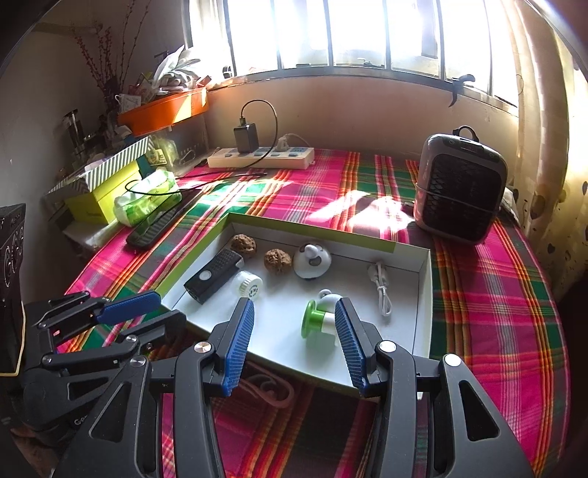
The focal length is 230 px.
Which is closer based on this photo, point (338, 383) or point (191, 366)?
point (191, 366)

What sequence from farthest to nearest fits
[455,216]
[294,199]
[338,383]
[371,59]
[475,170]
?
[371,59], [294,199], [455,216], [475,170], [338,383]

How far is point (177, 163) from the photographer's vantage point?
1.788 feet

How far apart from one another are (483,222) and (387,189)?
18.8 centimetres

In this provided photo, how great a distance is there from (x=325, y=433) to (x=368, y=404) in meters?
0.04

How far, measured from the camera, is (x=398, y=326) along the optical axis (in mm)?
179

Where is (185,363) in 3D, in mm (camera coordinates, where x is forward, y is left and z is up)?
(66, 38, -41)

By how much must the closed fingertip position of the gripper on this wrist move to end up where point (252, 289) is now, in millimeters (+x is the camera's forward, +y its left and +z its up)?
(78, 38, -4)

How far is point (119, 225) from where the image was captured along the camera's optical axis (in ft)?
1.21

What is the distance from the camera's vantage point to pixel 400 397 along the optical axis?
0.05 meters

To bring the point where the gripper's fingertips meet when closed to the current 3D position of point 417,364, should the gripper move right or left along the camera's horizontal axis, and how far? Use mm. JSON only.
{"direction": "right", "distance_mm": 46}

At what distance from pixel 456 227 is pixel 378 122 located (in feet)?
1.19

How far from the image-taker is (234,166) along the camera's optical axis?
0.49 meters

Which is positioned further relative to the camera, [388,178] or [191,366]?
[388,178]

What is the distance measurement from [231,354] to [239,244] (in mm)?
177

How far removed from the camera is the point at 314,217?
1.026 feet

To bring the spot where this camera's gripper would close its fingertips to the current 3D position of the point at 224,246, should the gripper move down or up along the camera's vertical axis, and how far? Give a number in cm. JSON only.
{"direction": "up", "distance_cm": 3.7}

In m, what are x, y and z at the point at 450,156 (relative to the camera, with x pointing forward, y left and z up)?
(0.192, -0.177, 0.100)

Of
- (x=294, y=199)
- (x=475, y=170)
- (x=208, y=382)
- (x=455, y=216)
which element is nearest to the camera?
(x=208, y=382)

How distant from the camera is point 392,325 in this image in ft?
0.59

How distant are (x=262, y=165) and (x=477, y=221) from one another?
0.41 meters

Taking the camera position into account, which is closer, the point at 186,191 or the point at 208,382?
the point at 208,382

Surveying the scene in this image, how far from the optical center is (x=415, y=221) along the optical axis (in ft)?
0.90

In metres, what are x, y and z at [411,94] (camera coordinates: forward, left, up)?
(0.386, -0.279, 0.356)

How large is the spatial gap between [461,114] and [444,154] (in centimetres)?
35.6

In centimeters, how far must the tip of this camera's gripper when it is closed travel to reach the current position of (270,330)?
7.7

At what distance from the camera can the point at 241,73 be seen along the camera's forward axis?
49.9 centimetres
